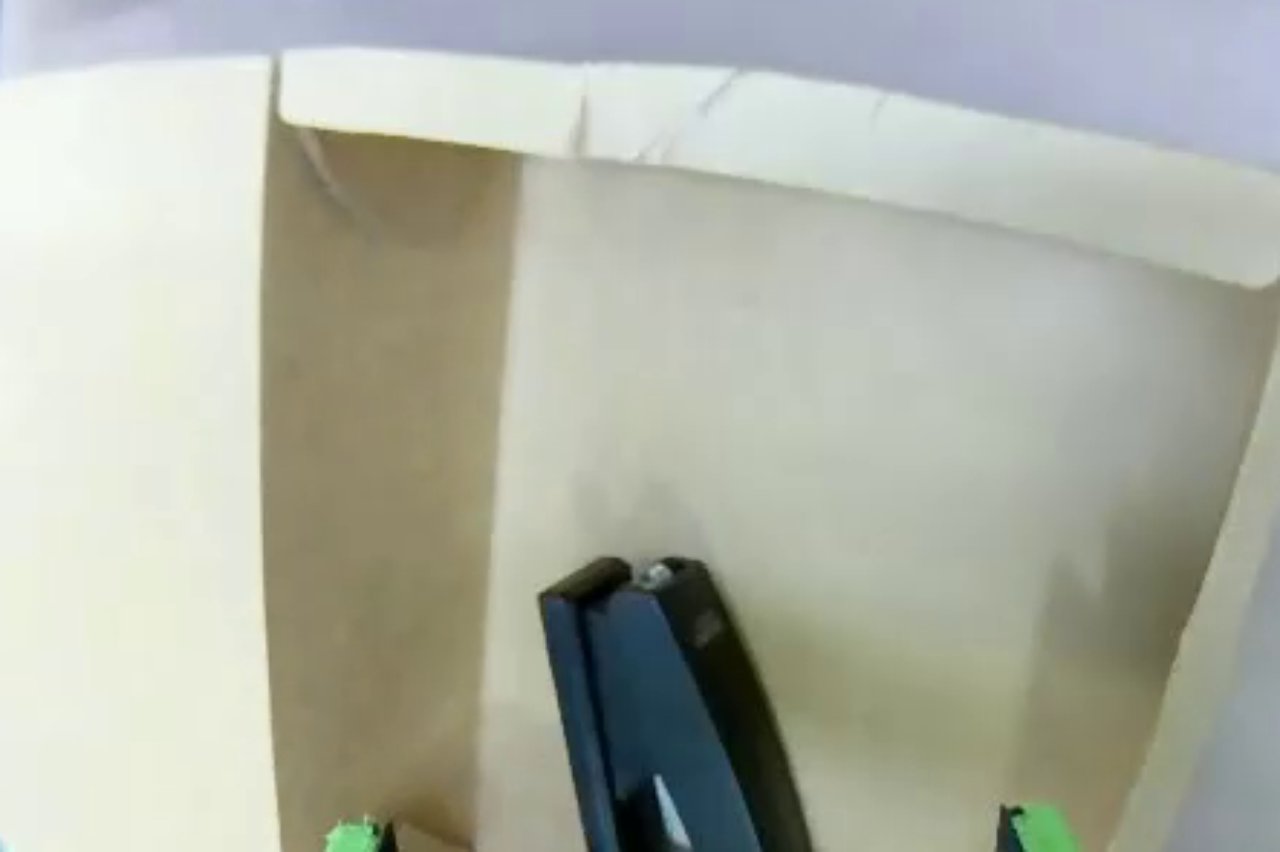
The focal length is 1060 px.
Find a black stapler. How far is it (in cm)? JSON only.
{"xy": [683, 775], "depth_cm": 25.9}
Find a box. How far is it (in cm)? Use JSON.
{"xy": [65, 443], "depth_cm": 23.5}
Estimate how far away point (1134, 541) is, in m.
0.212
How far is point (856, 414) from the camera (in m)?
0.235
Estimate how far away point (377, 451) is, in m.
0.247
